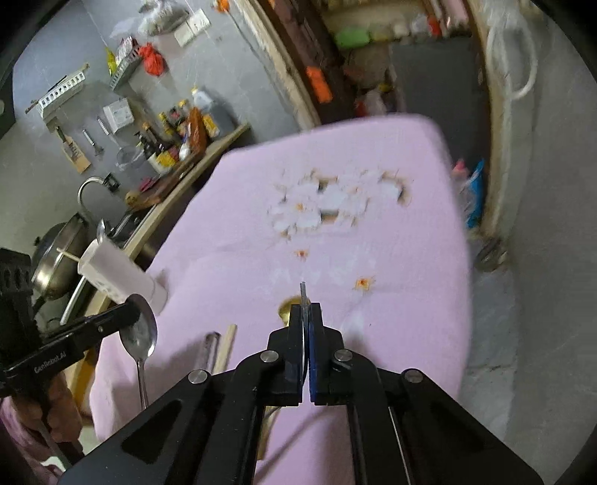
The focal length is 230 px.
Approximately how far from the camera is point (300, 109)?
0.714 metres

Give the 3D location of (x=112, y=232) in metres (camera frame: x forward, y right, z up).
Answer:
(0.682, -0.740, 0.076)

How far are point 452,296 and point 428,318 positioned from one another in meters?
0.027

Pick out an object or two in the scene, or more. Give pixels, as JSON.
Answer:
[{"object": "tap", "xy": [80, 194]}, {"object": "metal wok", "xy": [56, 257]}]

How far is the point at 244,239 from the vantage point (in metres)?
0.291

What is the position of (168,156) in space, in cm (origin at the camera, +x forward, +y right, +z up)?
(80.7, -56.6, 41.0)

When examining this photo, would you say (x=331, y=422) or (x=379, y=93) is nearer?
(x=331, y=422)

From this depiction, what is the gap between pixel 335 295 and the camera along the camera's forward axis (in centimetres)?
18.2

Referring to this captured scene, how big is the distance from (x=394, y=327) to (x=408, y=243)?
7.8 cm

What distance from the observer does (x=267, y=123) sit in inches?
31.08

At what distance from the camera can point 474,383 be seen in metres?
0.518

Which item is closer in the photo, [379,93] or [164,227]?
[164,227]

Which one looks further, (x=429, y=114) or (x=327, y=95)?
(x=327, y=95)

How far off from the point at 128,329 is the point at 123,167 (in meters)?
1.051

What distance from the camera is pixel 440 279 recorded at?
15.3 cm

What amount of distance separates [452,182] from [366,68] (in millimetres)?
1786

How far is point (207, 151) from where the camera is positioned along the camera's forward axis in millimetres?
753

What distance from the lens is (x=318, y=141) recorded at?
1.267 ft
